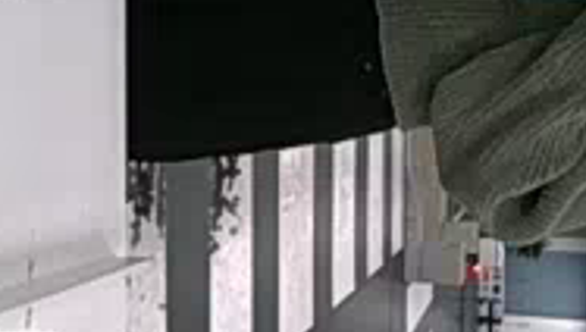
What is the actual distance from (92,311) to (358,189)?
4151 mm

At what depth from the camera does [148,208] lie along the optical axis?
84.51 inches

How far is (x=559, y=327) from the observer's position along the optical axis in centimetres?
1364.3

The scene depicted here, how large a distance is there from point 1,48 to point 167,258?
1786mm

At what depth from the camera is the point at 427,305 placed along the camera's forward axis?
26.474ft

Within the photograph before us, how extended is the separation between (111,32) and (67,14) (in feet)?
0.223

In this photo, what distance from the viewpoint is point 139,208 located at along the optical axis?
209.2cm

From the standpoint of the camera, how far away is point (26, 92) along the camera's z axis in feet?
1.811

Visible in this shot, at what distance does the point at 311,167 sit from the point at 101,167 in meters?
3.087

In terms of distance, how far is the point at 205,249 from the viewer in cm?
251.8

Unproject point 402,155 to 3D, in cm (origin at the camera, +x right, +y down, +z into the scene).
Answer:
(103.3, -10.4, 639.2)

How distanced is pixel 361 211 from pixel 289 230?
1.542 metres

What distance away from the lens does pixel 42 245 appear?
573mm

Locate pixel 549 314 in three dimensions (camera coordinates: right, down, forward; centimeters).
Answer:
(523.4, 303.6, 1374.0)

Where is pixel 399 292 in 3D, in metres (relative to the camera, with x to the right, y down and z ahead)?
(0.989, 1.177, 6.296)

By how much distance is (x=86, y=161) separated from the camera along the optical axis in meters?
0.629

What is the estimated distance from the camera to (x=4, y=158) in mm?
531
